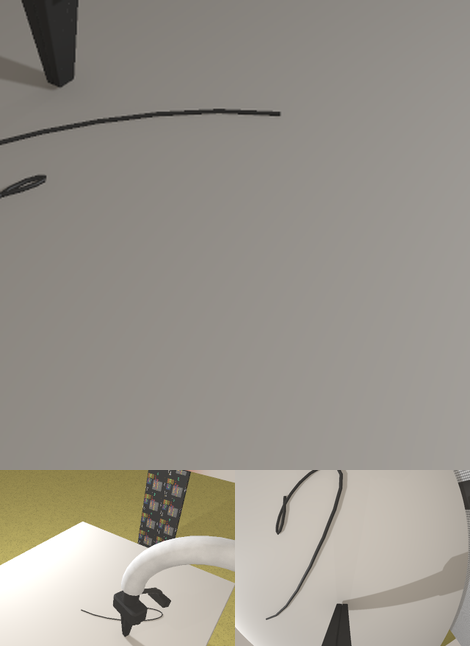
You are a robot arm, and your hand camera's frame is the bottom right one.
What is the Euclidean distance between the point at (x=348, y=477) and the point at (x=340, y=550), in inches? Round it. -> ~3 in
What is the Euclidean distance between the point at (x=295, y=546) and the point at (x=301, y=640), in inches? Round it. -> ~8 in
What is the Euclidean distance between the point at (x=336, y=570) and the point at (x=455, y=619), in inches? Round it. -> ~30 in
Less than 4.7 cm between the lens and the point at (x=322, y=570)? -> no
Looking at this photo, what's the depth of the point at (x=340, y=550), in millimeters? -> Roughly 106 mm from the viewpoint.
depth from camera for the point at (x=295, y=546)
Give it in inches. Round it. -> Maybe 4 in.
